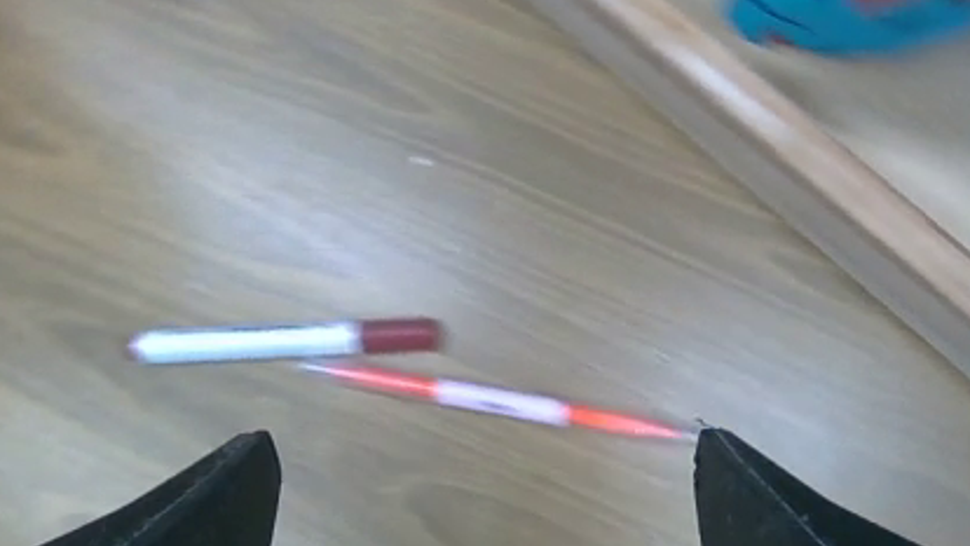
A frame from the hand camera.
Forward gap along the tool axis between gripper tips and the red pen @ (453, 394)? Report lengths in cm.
Approximately 12.8cm.

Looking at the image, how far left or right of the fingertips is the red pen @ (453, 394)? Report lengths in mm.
Estimate: 18mm left.

